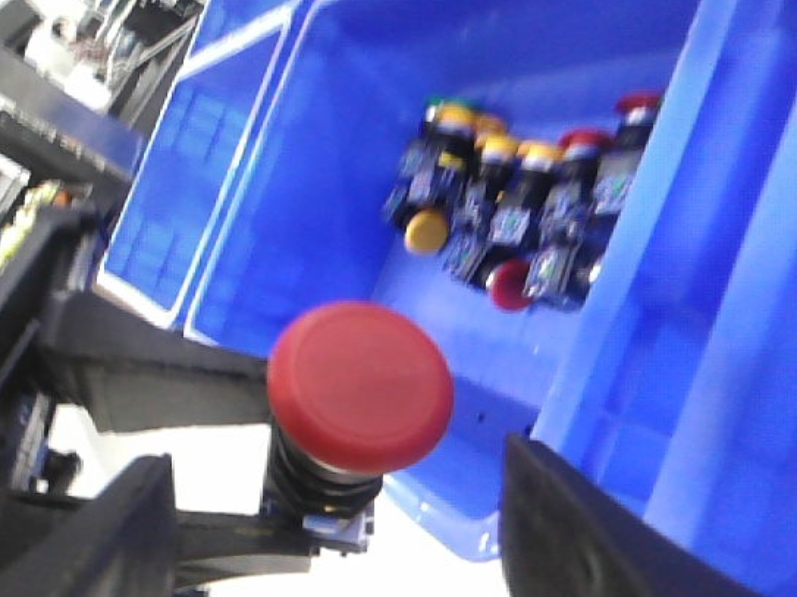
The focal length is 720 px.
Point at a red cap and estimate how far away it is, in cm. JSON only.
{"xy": [361, 386], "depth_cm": 14.4}
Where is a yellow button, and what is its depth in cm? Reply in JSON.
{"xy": [426, 231], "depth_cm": 60.9}
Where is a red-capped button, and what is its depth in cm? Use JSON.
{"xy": [645, 99], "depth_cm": 44.1}
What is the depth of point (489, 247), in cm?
52.9
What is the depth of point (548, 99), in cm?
56.2
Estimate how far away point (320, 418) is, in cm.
13.9
